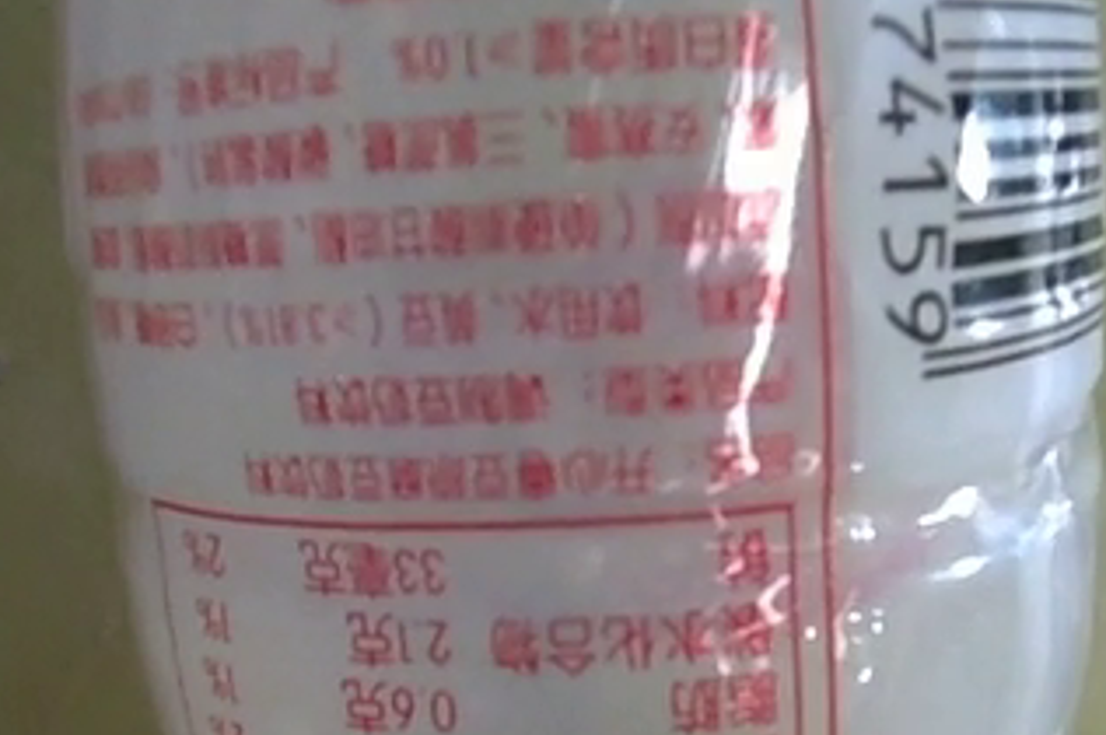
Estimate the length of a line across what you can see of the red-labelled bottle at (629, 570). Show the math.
Physical size ≈ 4.6 cm
Edge pixels: (131, 570), (1093, 570)
Size in the image = 1093 − 131 = 962 px
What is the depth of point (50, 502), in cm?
10.0
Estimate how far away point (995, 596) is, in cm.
6.1
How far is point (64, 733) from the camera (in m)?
0.103
